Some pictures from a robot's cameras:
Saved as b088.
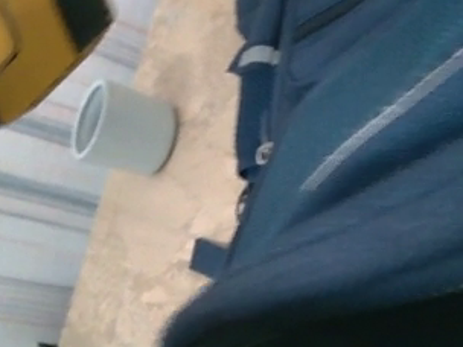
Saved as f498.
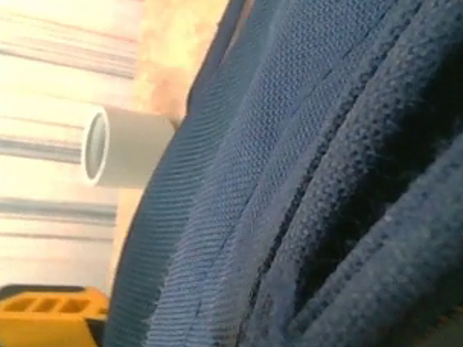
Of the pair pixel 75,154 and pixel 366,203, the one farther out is pixel 75,154.
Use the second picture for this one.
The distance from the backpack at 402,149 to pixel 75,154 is 703 millimetres.
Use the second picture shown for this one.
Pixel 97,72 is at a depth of 738 millimetres.
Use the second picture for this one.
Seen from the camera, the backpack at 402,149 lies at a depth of 65 millimetres.
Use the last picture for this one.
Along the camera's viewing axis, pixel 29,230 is 718 millimetres out.
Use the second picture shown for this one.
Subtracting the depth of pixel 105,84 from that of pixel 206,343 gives -651 millimetres.
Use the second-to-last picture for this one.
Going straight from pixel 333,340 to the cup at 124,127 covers 447 millimetres.
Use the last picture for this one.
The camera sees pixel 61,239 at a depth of 738 millimetres.
